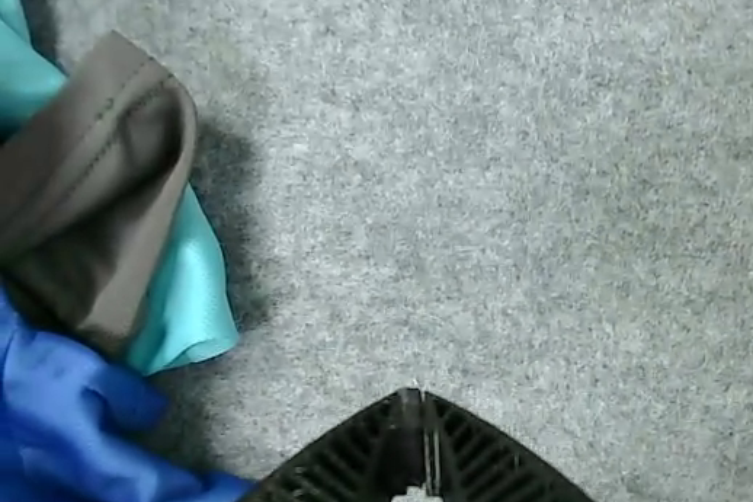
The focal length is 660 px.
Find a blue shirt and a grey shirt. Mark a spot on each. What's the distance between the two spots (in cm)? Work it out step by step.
Blue shirt: at (74, 469), depth: about 17.8 cm
Grey shirt: at (87, 191), depth: about 18.2 cm
Offset in the image plane: about 7.5 cm
Depth offset = 18.2 - 17.8 = 0.4 cm
Straight-line distance = sqrt(offset in the image plane^2 + depth offset^2) = sqrt(7.5^2 + 0.4^2) = 7.5 cm
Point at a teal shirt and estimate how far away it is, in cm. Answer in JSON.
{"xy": [189, 294], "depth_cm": 19.4}
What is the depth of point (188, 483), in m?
0.188
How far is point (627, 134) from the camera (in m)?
0.211
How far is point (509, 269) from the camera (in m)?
0.212
